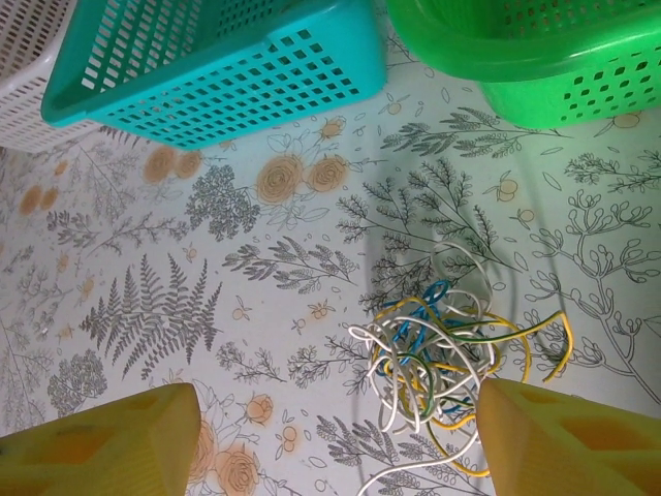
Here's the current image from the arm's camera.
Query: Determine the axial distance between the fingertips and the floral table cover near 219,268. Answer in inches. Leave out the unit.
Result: 7.8
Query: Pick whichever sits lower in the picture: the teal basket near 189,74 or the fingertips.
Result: the fingertips
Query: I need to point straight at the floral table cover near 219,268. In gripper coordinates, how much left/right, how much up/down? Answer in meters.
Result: left 0.085 and down 0.070
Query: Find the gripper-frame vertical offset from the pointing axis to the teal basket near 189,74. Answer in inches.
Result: up 2.5
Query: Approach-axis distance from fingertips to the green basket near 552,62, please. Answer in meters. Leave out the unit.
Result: 0.079
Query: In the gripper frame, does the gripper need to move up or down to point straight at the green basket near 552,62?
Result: up
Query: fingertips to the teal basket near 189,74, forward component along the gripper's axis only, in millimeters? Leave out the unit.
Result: 167
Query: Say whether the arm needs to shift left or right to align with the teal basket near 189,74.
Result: left
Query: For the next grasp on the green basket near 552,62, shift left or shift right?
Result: right
